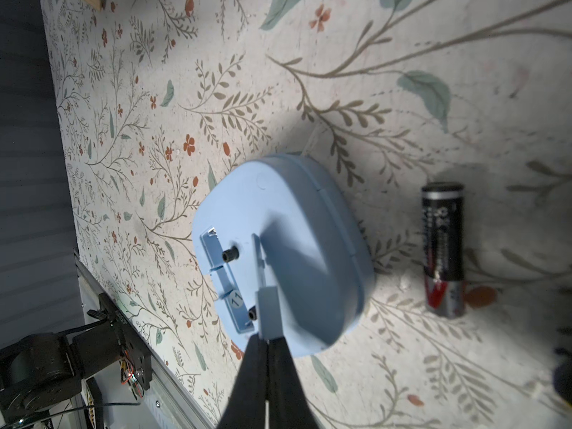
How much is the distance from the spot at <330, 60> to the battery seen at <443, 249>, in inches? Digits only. 4
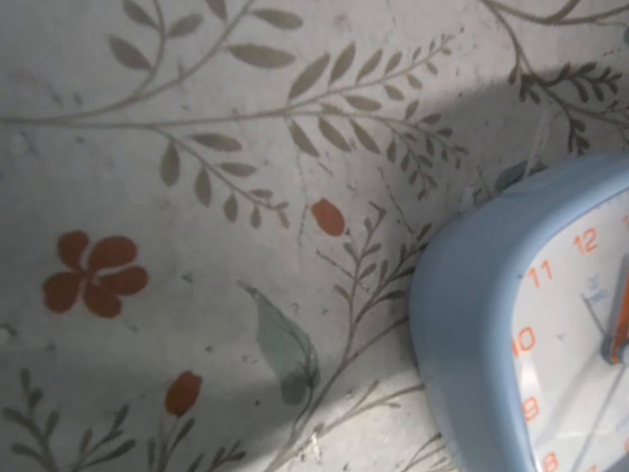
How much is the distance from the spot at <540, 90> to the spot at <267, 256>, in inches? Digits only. 3
